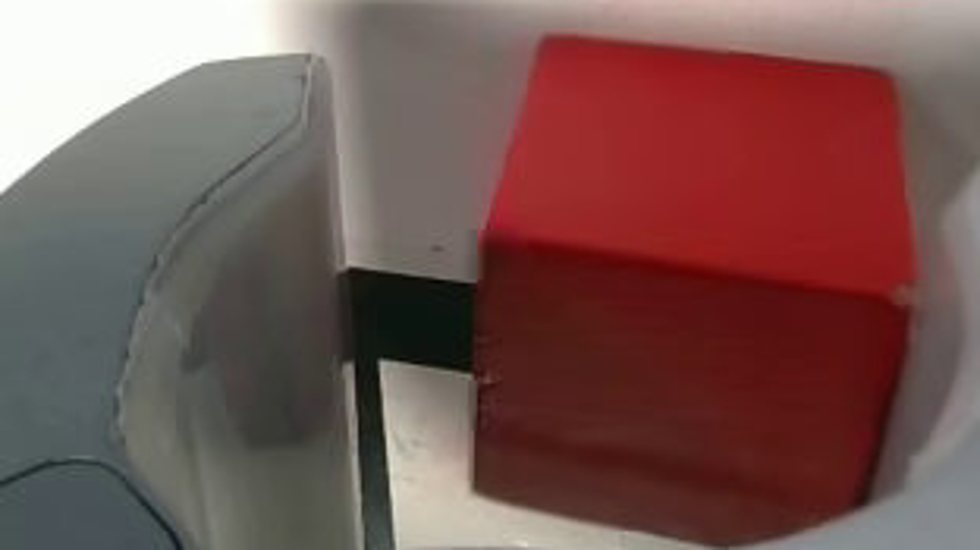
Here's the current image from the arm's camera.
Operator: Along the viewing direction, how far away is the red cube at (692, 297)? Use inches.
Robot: 4.4 in.
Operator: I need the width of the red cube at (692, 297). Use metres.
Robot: 0.038 m.
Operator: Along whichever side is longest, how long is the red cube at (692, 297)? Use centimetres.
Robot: 5.3 cm.
